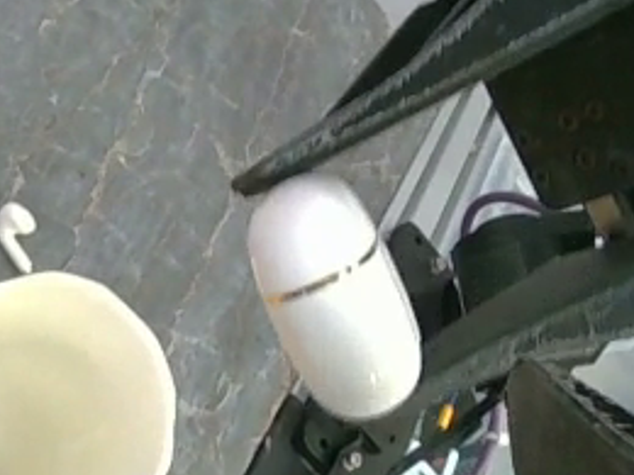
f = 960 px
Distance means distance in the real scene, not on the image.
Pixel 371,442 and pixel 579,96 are 34.2 centimeters apart.
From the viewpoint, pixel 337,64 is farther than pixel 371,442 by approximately 13.3 centimeters.
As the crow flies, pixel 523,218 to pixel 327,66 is 21.4 centimeters.
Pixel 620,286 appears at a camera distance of 18.3 centimeters.
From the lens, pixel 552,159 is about 23.3 centimeters away.
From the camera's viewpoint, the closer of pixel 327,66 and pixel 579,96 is pixel 579,96.
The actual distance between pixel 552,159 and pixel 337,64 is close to 44.1 centimeters.
